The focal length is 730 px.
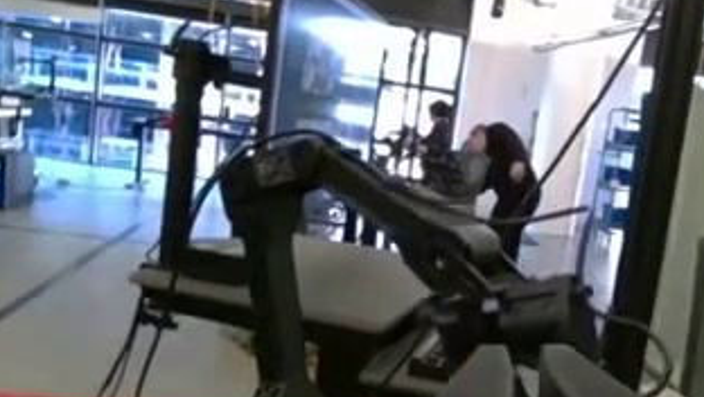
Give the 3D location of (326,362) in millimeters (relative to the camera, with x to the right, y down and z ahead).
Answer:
(-38, 255, 1139)

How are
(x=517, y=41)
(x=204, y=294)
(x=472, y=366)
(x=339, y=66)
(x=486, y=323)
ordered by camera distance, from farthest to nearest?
(x=517, y=41) > (x=339, y=66) > (x=204, y=294) > (x=486, y=323) > (x=472, y=366)

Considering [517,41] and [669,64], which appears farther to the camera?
[517,41]

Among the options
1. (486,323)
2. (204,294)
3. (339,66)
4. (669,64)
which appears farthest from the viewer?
(339,66)

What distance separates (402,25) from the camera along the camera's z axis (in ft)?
17.66

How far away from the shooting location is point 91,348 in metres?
3.36

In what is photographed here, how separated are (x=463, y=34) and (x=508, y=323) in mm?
4983

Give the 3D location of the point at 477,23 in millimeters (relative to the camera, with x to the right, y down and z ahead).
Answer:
(927, -1276, 5348)

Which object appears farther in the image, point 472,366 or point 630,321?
point 630,321

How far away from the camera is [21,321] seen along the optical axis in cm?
361.6

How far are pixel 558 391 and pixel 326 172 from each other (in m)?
0.63

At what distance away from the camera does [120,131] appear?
559.7cm

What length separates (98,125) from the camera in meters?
5.60

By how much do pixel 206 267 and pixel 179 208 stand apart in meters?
0.11

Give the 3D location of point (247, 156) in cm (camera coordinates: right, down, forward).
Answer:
(-10.1, -4.0, 75.2)

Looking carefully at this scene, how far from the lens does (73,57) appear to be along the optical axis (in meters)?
5.58

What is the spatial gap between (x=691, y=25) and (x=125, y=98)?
5.28 m

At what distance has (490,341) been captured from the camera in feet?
1.91

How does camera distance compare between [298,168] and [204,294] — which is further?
[204,294]

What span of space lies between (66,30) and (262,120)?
4.90 metres

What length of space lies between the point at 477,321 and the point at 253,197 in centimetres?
27.5

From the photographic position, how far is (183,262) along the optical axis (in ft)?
4.20

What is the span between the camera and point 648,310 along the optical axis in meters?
0.72
